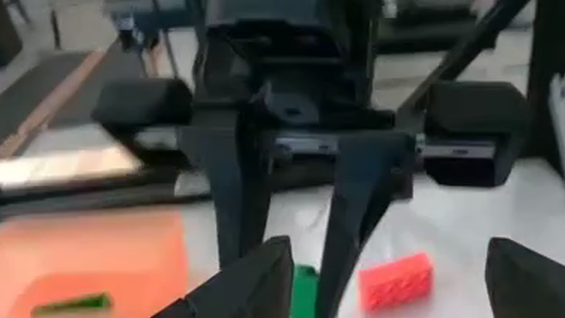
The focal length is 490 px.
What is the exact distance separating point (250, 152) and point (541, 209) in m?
0.391

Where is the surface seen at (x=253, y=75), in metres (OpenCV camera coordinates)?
(-0.011, -0.034, 0.207)

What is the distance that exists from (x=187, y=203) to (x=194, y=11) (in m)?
0.218

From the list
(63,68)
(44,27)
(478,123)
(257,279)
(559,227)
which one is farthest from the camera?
(44,27)

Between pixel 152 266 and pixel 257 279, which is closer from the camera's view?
pixel 257 279

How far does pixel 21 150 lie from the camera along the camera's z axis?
2.603 metres

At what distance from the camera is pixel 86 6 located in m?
4.898

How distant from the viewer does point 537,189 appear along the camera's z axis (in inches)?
19.85

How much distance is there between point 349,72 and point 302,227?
1.118 feet

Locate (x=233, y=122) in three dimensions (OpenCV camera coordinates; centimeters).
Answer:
(-1.9, -1.5, 20.4)

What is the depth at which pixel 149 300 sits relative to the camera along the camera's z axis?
406mm

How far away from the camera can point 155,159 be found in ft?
0.834

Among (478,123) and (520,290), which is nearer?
(520,290)

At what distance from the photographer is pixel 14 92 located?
10.984 feet

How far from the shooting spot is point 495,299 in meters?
0.095

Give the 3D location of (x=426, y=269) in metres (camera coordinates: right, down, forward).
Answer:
(0.122, 0.094, 0.399)

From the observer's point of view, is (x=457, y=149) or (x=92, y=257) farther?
(x=92, y=257)

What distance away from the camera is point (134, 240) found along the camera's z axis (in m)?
0.495

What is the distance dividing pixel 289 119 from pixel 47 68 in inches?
152.46

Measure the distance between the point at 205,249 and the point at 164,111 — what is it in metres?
0.325

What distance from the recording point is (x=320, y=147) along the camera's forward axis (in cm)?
21.4

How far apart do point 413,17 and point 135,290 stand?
624 millimetres

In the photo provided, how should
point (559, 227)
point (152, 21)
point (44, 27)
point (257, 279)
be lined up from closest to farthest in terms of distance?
point (257, 279) < point (559, 227) < point (152, 21) < point (44, 27)
